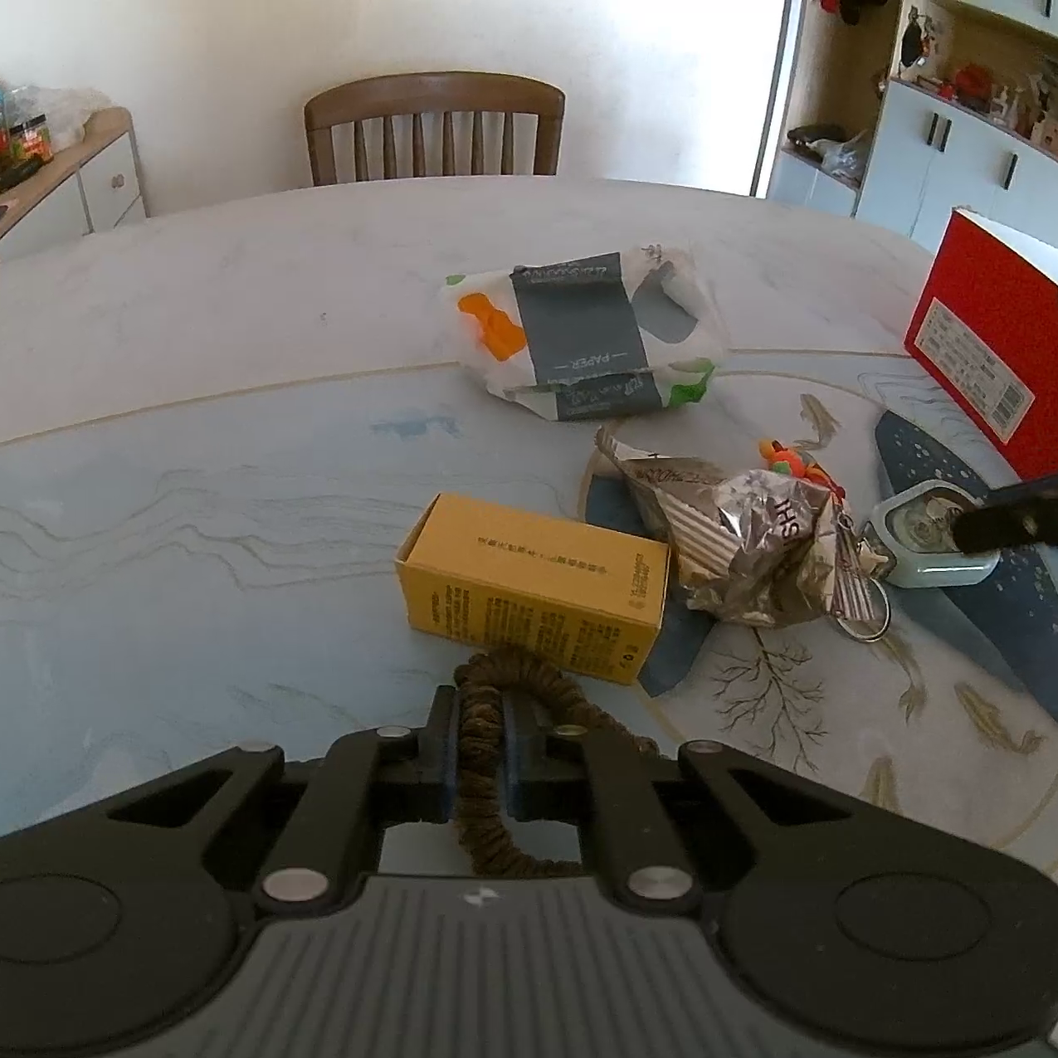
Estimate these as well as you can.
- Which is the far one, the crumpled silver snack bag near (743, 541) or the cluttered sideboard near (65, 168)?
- the cluttered sideboard
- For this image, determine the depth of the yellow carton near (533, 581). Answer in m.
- around 0.162 m
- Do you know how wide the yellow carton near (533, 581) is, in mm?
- around 37 mm
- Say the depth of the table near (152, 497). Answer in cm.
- around 22.2 cm
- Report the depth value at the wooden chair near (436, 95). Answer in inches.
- around 33.1 in
